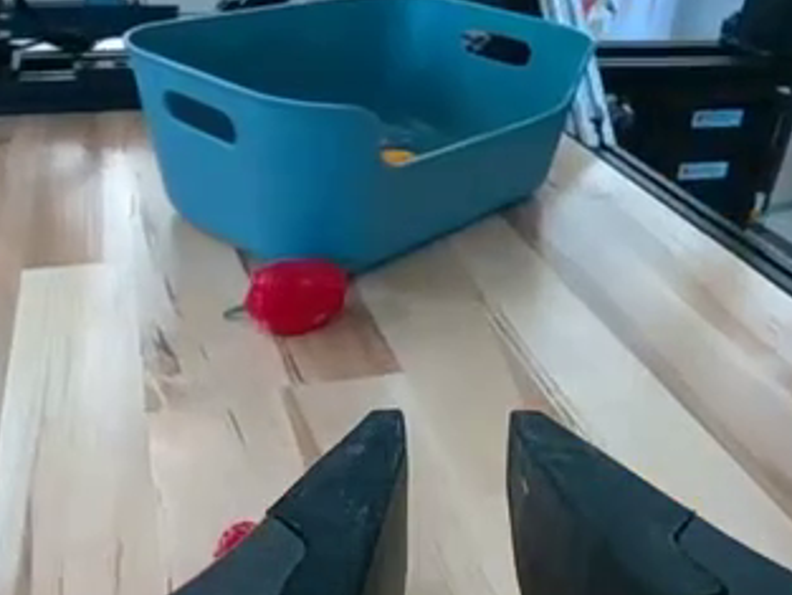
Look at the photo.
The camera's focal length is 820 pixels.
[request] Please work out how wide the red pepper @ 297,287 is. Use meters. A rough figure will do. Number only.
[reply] 0.04
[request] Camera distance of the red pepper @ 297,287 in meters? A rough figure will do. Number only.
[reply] 0.30
